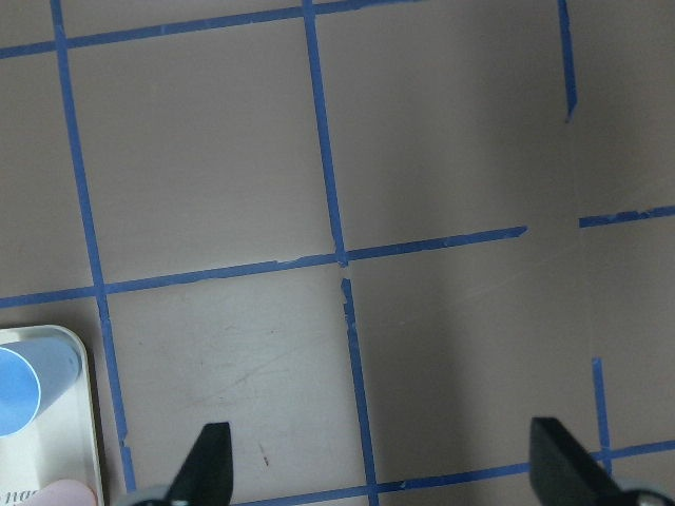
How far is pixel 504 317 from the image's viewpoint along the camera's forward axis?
489 millimetres

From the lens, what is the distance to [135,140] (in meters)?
0.475

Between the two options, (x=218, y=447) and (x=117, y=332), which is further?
(x=117, y=332)

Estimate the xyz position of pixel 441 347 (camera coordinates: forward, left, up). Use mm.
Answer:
(490, -101, -93)

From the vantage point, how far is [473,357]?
1.611 ft

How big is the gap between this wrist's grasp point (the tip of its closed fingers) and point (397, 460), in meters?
0.371

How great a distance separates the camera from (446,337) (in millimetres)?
490

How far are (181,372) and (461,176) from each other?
33.9cm

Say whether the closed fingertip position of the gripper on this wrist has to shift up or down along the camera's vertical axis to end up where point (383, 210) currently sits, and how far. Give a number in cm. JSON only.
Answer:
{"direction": "up", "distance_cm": 10.2}

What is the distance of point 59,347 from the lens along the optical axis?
0.457m

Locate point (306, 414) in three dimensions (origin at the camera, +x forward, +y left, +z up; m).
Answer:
(0.492, 0.034, -0.161)

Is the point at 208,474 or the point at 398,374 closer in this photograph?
the point at 208,474

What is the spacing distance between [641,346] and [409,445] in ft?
0.836

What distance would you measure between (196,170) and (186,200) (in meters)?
0.032

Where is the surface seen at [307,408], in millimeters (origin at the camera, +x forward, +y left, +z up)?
(492, 33, -154)

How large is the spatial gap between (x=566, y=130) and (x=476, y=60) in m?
0.112

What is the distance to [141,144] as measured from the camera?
475mm

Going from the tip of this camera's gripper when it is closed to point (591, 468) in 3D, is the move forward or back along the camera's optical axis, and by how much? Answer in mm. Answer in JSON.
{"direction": "back", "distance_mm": 45}

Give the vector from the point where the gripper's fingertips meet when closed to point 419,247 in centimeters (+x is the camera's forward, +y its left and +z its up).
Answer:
(32.4, -6.5, 6.5)

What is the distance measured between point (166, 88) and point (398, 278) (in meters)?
0.292

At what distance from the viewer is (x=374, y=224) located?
18.99 inches

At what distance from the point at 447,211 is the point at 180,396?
32.4 centimetres

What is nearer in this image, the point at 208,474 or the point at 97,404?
the point at 208,474

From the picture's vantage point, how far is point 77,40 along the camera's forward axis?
46.9 cm

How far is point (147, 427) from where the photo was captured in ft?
1.612
